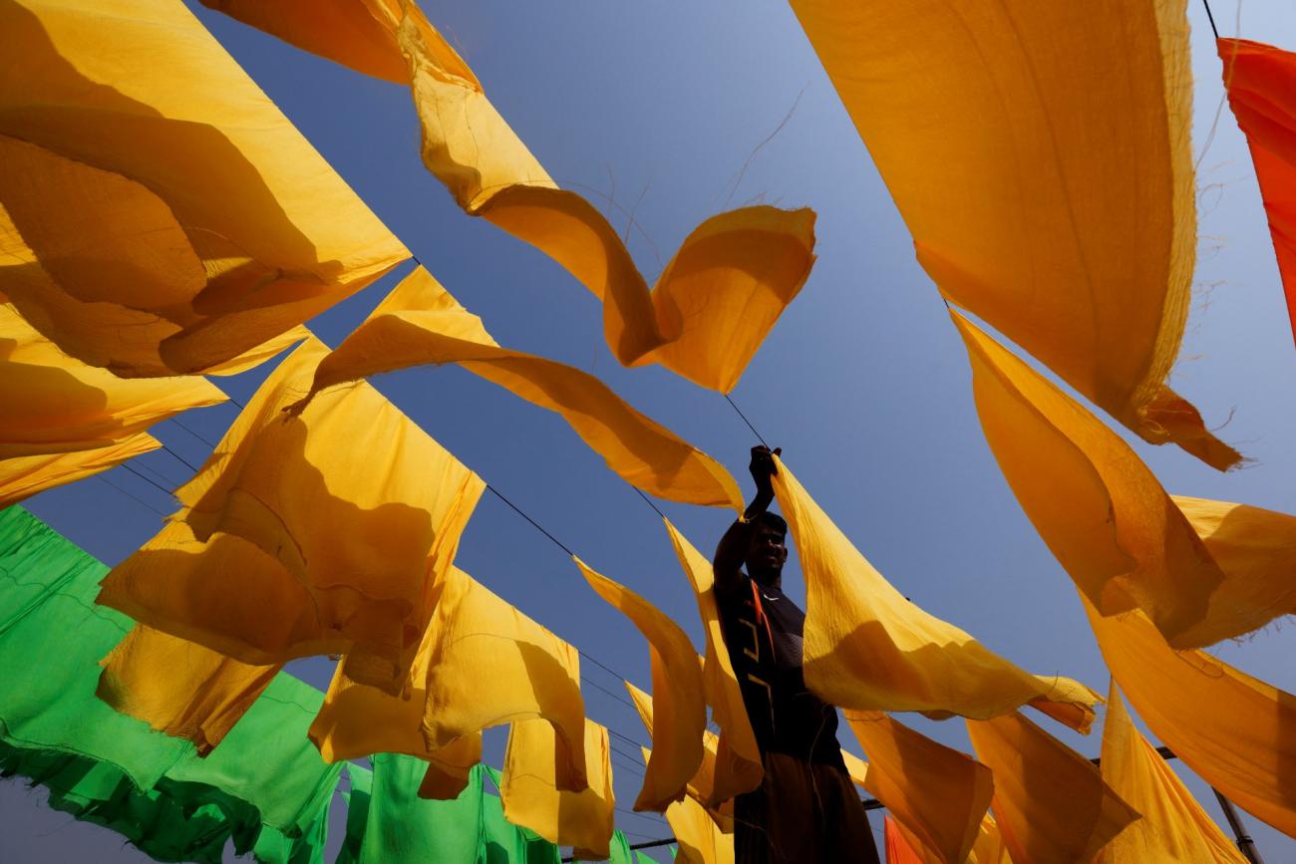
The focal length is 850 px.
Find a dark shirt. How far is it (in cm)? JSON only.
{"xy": [776, 673], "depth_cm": 256.7}
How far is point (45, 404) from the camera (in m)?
1.840
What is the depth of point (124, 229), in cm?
141.4
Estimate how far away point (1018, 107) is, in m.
1.321
